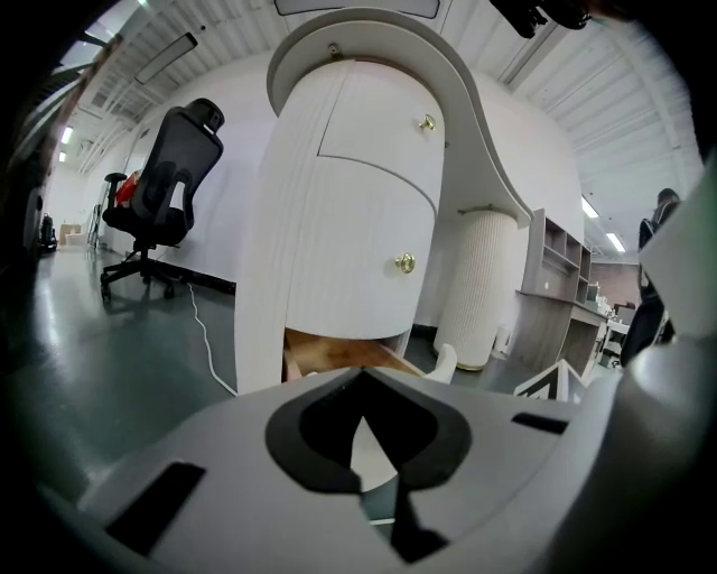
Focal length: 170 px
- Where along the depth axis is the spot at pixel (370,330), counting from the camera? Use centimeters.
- 22.1 cm
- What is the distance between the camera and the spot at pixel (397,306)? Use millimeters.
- 237 mm
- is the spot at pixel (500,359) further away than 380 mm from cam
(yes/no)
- yes
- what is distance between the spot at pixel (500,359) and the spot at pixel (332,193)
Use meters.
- 1.167 m
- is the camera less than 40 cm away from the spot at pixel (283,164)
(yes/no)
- yes
